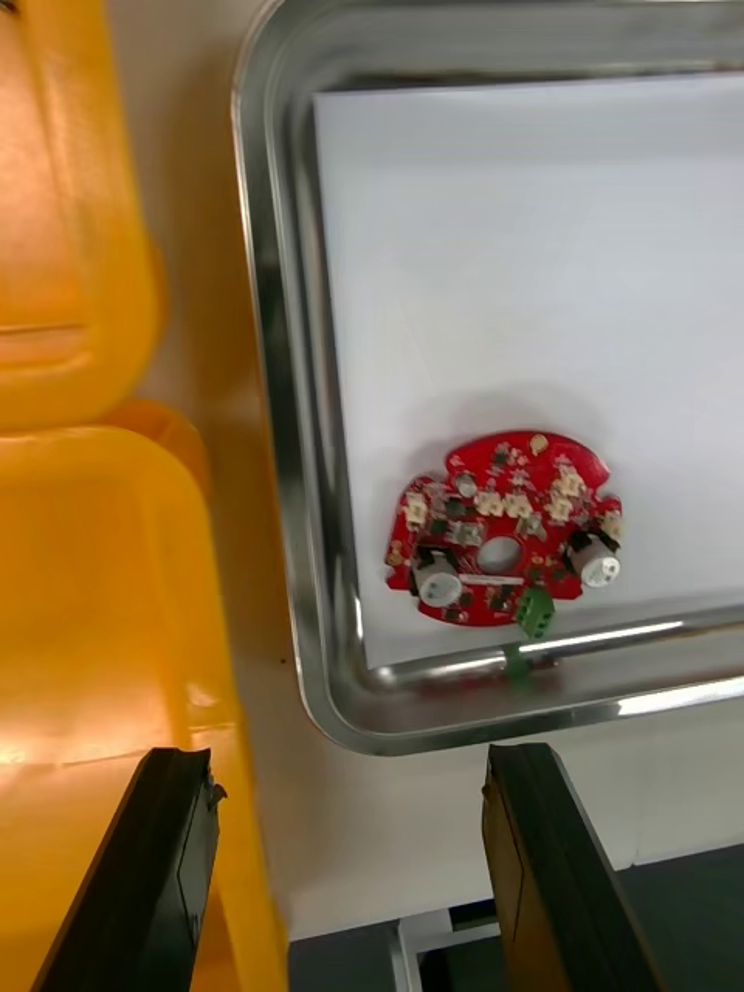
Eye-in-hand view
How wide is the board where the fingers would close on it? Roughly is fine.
9 cm

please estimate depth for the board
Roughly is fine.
23 cm

